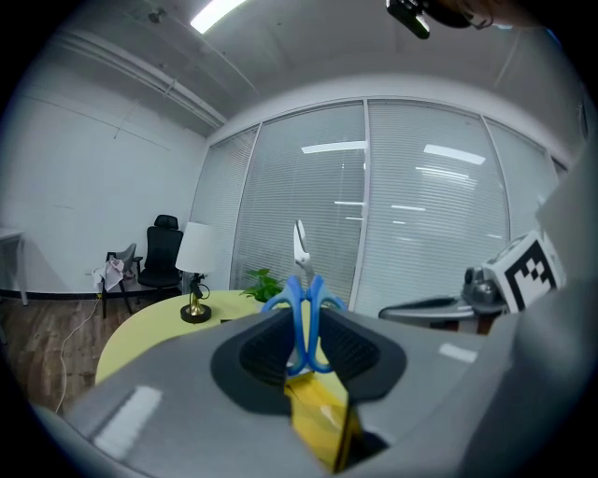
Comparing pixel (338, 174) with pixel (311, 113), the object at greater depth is pixel (311, 113).
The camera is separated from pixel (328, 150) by 97.5 cm.
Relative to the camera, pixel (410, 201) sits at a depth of 72.0 cm.
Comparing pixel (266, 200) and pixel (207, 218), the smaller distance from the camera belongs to pixel (266, 200).
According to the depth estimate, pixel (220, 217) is 140.7 cm from the camera.
